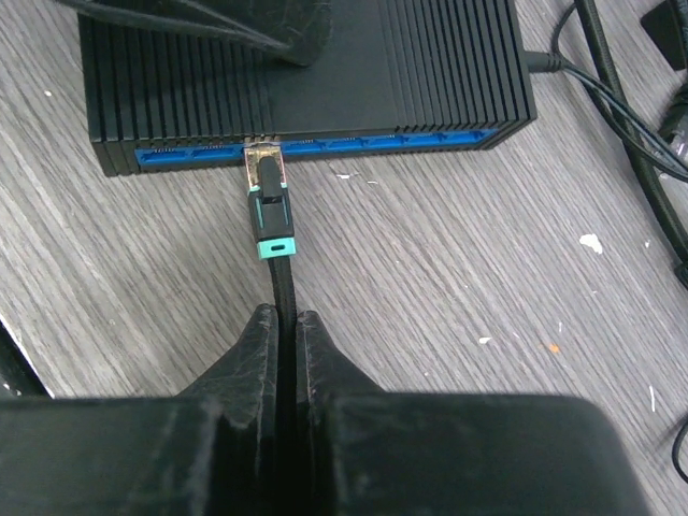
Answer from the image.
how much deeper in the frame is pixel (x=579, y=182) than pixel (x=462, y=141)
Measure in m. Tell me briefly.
Taking pixel (x=462, y=141) as the reference, pixel (x=579, y=182) is farther away by 0.030 meters.
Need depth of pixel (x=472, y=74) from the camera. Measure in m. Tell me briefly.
Along the camera's viewing axis, pixel (x=472, y=74) is 0.154 meters out.
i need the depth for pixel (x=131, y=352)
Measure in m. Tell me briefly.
Pixel (x=131, y=352) appears at a camera distance of 0.136 meters.
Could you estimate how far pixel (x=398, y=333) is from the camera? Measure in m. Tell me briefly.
Pixel (x=398, y=333) sits 0.163 meters from the camera.
